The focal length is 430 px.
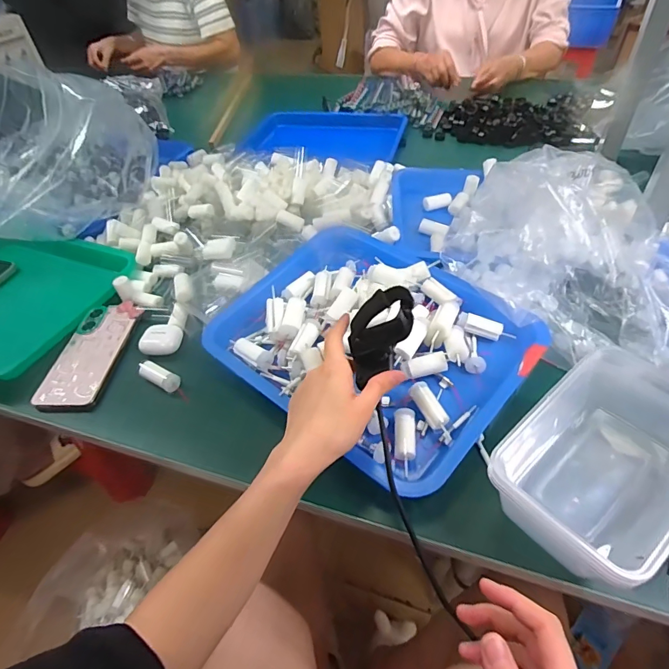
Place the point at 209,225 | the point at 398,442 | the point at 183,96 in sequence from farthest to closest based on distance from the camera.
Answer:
1. the point at 183,96
2. the point at 209,225
3. the point at 398,442

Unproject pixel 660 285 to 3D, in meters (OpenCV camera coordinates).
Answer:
(0.357, -0.053, 0.472)

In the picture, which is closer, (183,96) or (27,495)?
(27,495)

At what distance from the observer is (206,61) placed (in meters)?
1.468

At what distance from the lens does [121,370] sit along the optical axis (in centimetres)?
52.4

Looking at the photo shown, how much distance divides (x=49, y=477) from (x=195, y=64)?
134.8 cm

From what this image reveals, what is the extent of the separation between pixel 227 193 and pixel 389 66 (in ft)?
2.504

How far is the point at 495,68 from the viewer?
1.004 m

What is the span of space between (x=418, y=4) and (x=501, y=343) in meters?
1.152

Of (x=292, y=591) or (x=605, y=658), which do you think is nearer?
(x=292, y=591)

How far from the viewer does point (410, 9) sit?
3.917ft

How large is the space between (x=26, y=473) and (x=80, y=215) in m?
0.685

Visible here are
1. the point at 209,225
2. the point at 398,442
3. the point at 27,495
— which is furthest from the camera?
the point at 27,495

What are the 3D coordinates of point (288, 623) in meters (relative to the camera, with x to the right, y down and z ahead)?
(-0.056, 0.352, 0.526)

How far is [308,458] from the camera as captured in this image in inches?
13.20

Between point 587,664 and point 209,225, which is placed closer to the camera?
point 209,225

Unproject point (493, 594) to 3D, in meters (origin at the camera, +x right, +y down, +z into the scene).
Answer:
(0.101, 0.165, 0.273)

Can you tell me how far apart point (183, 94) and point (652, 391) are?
1.375 meters

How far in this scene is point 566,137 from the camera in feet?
2.812

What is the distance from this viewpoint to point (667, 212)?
20.28 inches

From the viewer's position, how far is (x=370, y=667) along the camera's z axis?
0.726 meters

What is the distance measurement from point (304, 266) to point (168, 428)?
0.264 meters

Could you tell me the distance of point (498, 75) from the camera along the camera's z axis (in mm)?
1007
